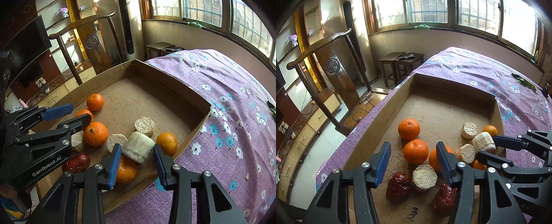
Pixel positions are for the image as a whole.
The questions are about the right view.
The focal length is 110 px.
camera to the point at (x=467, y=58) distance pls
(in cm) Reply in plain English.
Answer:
From the viewpoint of this photo, the point at (x=467, y=58) is 43.2 cm away.
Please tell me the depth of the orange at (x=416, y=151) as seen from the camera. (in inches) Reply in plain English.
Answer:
The orange at (x=416, y=151) appears at a camera distance of 5.1 in.
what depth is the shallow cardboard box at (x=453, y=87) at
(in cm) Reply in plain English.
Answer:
The range from the camera to the shallow cardboard box at (x=453, y=87) is 21.7 cm.
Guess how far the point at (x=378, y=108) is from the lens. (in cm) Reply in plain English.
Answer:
In camera coordinates, the point at (x=378, y=108) has a depth of 22.9 cm.
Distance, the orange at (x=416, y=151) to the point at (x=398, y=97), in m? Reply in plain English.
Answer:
The real-world distance between the orange at (x=416, y=151) and the point at (x=398, y=97) is approximately 0.113 m.
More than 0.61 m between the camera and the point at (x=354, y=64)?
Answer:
Yes
